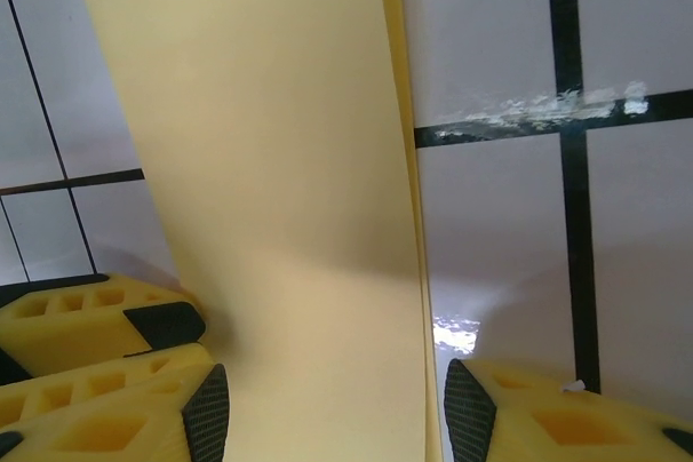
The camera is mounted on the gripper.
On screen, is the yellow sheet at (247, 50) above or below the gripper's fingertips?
Above.
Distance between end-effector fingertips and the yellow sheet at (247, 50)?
81mm.
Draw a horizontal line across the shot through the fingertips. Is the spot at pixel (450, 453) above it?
No.
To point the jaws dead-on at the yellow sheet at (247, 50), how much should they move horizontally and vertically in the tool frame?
Left: 22mm, up: 60mm.
